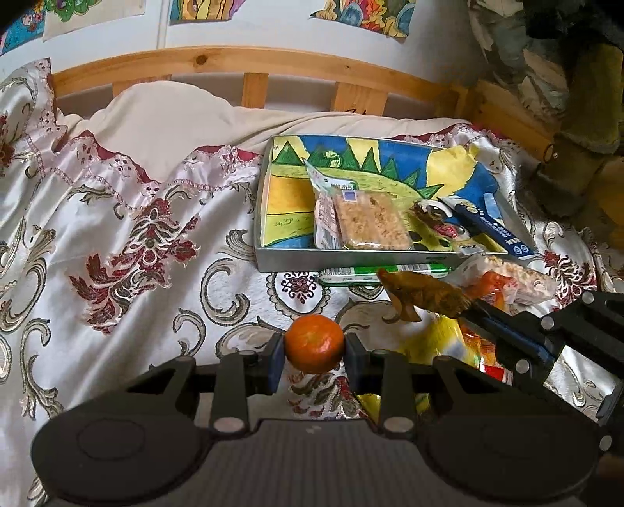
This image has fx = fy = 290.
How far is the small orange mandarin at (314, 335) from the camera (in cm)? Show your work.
Physical size ~ 3.0 cm
Edges: (314, 314), (314, 374)
Size in the image = 374 - 314 = 60 px
Depth = focal length * physical size / size in the image = 290 * 3.0 / 60 = 14.5 cm
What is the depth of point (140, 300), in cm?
19.0
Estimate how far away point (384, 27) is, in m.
0.47
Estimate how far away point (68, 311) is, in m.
0.17
